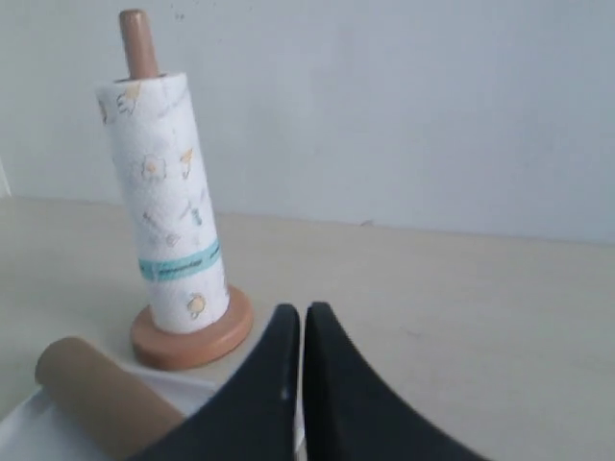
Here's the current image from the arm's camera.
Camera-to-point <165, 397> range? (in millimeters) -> approximately 442 millimeters
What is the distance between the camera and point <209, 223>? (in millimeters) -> approximately 488 millimeters
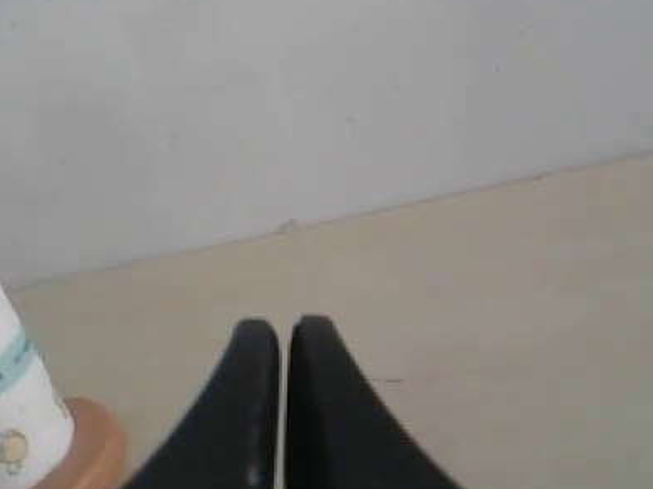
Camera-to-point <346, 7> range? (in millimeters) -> approximately 643 millimeters
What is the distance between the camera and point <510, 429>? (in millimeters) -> approximately 454 millimeters
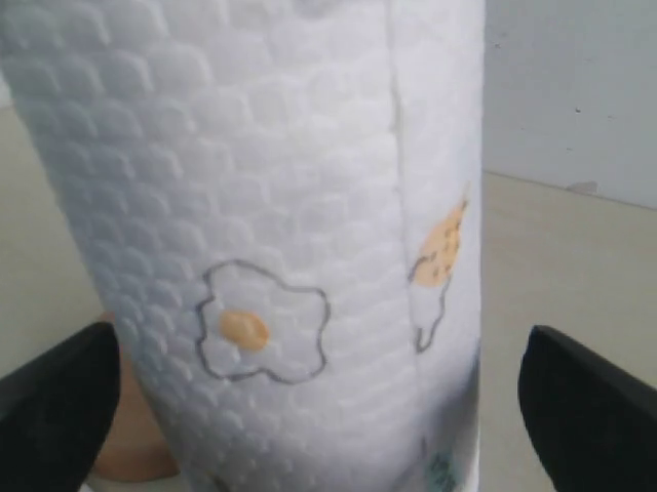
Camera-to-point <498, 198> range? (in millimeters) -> approximately 426 millimeters
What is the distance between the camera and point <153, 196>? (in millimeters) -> approximately 66 millimeters
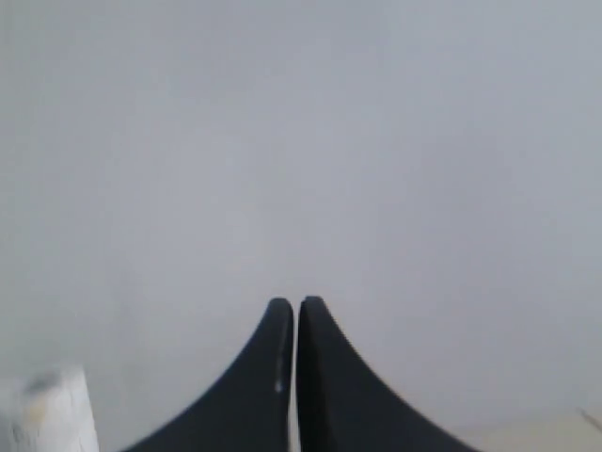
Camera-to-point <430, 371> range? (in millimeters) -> approximately 632 millimeters
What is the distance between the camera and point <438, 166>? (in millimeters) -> approximately 601 millimeters
